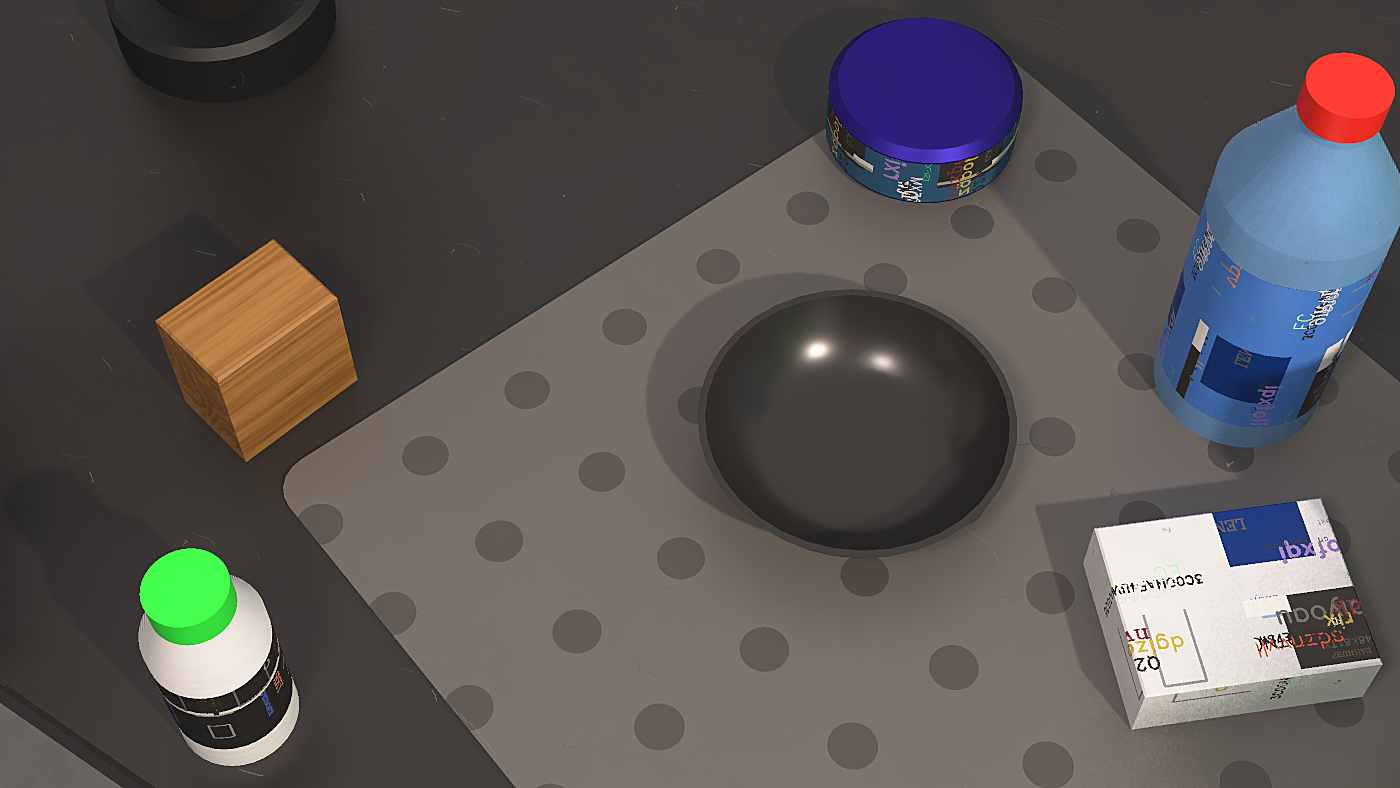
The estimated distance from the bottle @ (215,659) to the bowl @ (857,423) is 28 cm.
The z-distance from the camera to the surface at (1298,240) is 72 cm.
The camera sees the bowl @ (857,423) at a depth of 83 cm.
